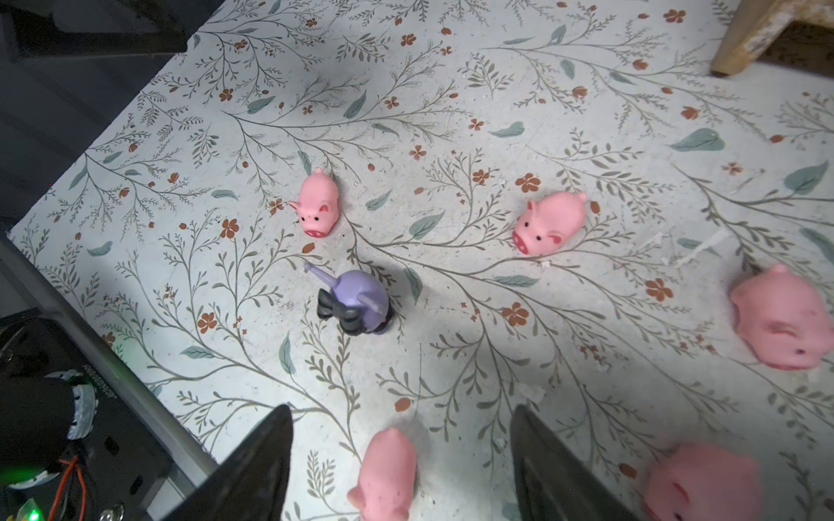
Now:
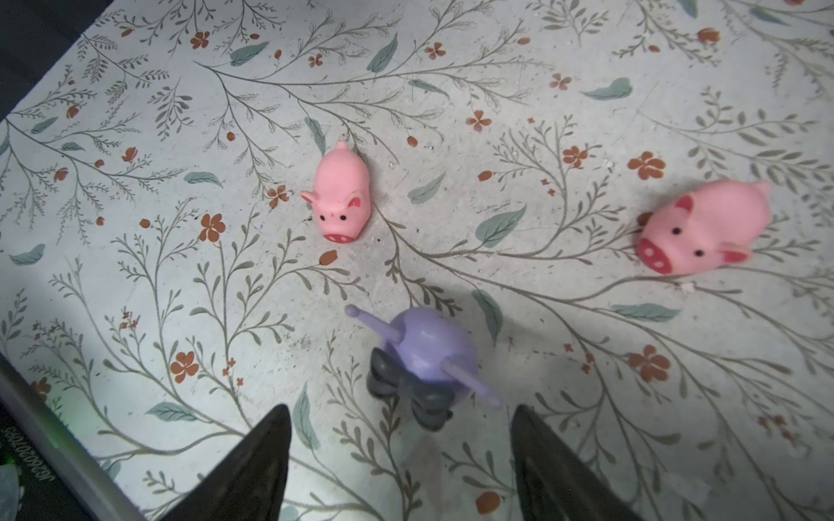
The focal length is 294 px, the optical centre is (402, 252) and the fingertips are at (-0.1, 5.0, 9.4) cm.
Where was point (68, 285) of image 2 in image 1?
[128, 269]
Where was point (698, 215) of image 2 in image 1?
[537, 213]
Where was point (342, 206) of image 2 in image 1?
[315, 211]
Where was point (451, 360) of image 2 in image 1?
[364, 294]
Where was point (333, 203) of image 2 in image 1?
[309, 209]
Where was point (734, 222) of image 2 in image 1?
[559, 218]
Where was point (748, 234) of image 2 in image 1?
[570, 226]
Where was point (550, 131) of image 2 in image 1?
[465, 160]
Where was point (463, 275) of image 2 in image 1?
[398, 258]
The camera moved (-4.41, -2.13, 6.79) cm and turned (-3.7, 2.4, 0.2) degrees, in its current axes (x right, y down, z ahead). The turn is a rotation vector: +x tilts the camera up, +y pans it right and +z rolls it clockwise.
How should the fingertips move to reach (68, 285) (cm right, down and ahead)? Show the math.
Match in image 1: (128, 269)
Lens distortion: small
With the camera's turn undone = (128, 269) rotated by (3.7, -2.4, -0.2) degrees = (105, 251)
Disparity in x = 105 - 68 = 37 px
Pixels from centre = 105 - 402 = -297 px
Depth = (focal length · move right - pixels from centre · move ahead) / disparity = (294 · (-4.41) - (-297) · 6.79) / 37 = (-1296.54 - (-2016.63)) / 37 = 720.09 / 37 = 19.5 cm
Right of the camera = (x - centre x) · depth / focal length = (68 - 402) · 19.5 / 294 = -22.2 cm
Down from the camera = (y - centre y) · depth / focal length = (285 - 252) · 19.5 / 294 = 2.2 cm
From the fingertips = (right, down, depth) - fingertips = (-22.2, 2.2, 19.5) - (-0.1, 5.0, 9.4) = (-22.1, -2.8, 10.1) cm
Between the fingers? no
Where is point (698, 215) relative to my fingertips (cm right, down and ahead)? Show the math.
Match in image 1: (537, 213)
Lens distortion: small
With the camera's turn undone = (537, 213) rotated by (3.7, -2.4, -0.2) degrees = (524, 194)
Disparity in x = 524 - 698 = -174 px
Pixels from centre = 524 - 402 = 122 px
Depth = (focal length · move right - pixels from centre · move ahead) / disparity = (294 · (-4.41) - 122 · 6.79) / (-174) = (-1296.54 - 828.38) / (-174) = -2124.92 / (-174) = 12.2 cm
Right of the camera ≈ 12.4 cm
Down from the camera ≈ -1.4 cm
From the fingertips = (right, down, depth) - fingertips = (12.4, -1.4, 12.2) - (-0.1, 5.0, 9.4) = (12.5, -6.4, 2.8) cm
Between the fingers? no
